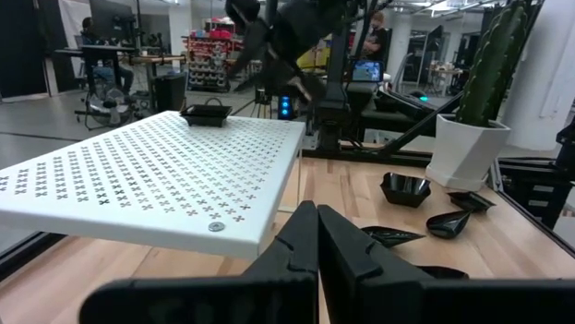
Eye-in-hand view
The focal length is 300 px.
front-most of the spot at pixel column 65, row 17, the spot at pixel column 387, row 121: The spot at pixel column 387, row 121.
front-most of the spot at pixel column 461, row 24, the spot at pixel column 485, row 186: The spot at pixel column 485, row 186.
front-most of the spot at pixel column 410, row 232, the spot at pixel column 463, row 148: The spot at pixel column 410, row 232.
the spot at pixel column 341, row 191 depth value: 59.1 cm.
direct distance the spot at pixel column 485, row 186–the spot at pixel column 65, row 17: 477.6 cm.
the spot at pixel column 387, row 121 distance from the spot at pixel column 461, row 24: 332.7 cm.
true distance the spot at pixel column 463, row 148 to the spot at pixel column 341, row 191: 27.1 cm.
